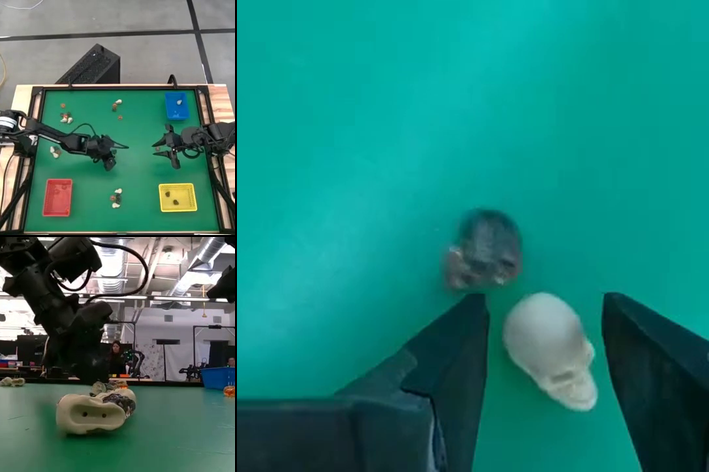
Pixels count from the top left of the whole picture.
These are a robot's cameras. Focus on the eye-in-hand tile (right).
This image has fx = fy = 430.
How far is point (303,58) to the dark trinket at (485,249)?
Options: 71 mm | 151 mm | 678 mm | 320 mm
71 mm
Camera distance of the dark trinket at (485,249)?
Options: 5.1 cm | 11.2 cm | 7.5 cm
11.2 cm
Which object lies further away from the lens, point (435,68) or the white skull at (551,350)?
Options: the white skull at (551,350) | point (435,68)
point (435,68)
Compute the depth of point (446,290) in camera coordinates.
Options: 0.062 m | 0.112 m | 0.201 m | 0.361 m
0.112 m
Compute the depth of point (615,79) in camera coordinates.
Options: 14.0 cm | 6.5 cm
14.0 cm
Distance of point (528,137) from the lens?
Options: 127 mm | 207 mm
127 mm
